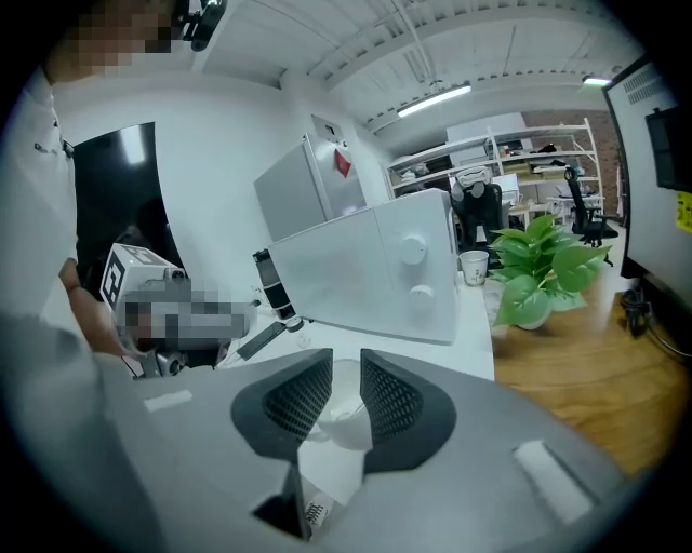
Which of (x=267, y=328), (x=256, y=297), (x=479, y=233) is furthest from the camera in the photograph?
(x=479, y=233)

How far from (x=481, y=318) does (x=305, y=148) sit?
3.224 ft

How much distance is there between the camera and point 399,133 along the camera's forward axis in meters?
2.87

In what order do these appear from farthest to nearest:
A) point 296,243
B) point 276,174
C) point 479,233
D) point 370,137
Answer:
point 370,137 > point 479,233 > point 276,174 > point 296,243

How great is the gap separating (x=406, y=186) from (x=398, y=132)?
1.43m

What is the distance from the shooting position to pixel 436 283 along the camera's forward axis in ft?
0.71

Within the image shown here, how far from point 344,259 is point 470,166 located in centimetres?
317.7

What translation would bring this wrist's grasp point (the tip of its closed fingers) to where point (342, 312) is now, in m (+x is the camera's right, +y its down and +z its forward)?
(-0.004, 0.039, 0.267)

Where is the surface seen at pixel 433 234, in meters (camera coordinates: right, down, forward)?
(0.112, -0.050, 0.195)

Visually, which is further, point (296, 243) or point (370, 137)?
point (370, 137)

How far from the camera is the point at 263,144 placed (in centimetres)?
104.7

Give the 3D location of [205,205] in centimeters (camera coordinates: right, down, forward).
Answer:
(-86.7, -41.5, 78.0)

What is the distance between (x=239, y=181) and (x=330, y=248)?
3.663 ft

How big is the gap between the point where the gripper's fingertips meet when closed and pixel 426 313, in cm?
19.6

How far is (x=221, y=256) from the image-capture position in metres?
0.86

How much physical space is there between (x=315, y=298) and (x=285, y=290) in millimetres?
136

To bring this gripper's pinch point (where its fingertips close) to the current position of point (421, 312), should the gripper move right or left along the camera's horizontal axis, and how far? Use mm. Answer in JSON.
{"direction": "right", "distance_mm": 129}

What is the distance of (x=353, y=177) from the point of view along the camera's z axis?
3.267ft

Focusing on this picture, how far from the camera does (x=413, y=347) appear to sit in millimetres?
279

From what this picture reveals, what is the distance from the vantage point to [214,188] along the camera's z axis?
811 millimetres

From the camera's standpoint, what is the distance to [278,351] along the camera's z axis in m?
0.39

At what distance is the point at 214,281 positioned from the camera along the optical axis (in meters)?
0.82

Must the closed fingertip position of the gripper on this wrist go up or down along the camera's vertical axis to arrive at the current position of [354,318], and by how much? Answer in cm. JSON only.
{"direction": "down", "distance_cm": 4.8}

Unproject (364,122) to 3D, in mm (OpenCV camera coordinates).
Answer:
(354, -2974, 2542)

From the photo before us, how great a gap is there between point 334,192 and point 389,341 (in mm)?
792

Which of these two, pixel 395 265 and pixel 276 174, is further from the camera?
pixel 276 174

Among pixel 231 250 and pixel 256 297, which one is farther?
pixel 231 250
